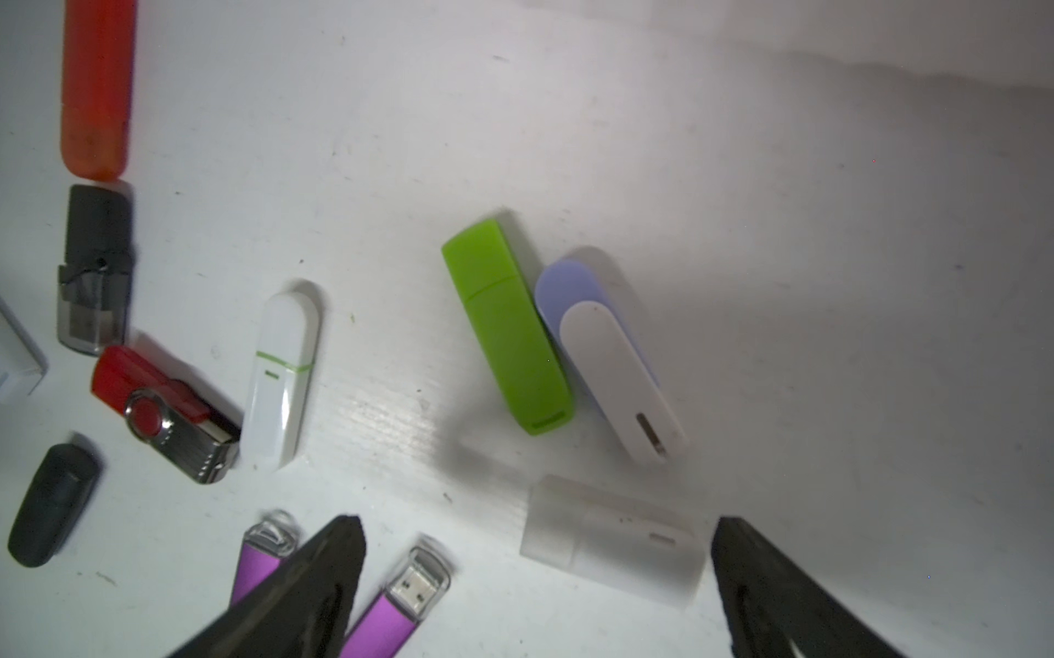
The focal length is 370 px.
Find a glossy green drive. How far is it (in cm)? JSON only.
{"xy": [477, 254], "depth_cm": 10.1}
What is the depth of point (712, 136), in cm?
9.7
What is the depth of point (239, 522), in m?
0.134
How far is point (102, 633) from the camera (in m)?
0.149
